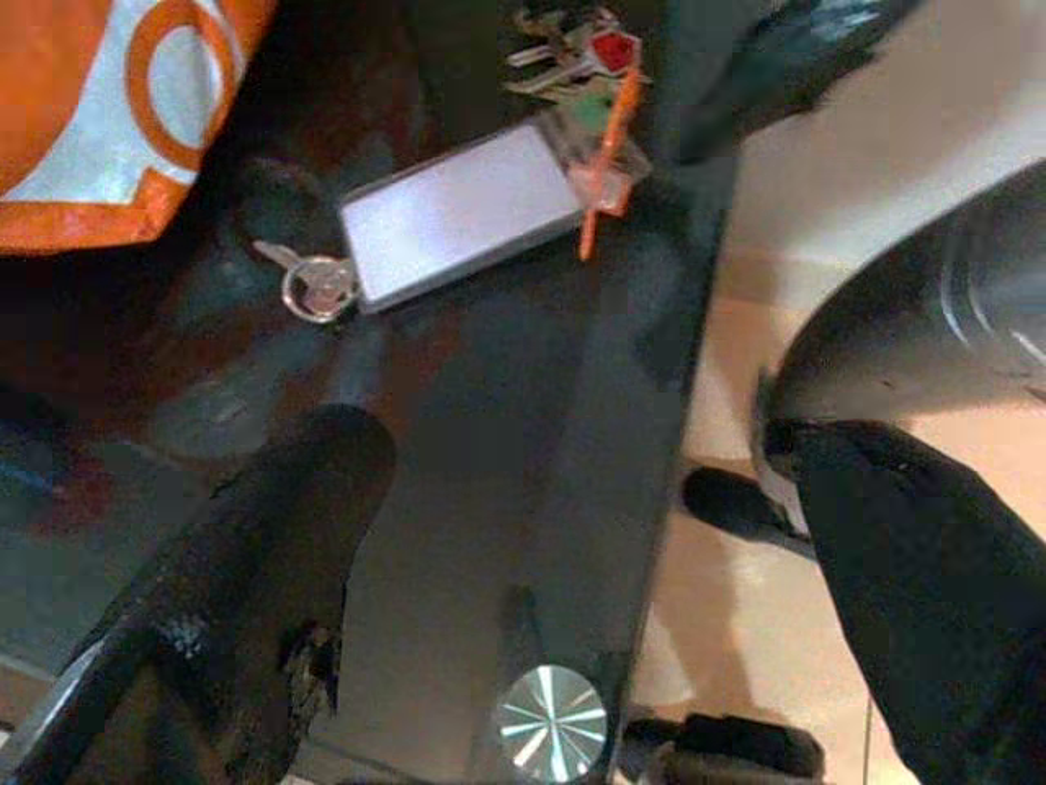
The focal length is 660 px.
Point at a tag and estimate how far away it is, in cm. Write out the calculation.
Pixel: (466, 211)
Endpoints: (350, 257), (564, 170)
Apparent size = √((564 − 350)² + (257 − 170)²) = 231 px
True size ≈ 8.5 cm
Depth = focal length × true size / apparent size = 660 × 8.5 / 231 = 24.3 cm
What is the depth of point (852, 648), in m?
0.08
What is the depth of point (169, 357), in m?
0.24
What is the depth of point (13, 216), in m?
0.22
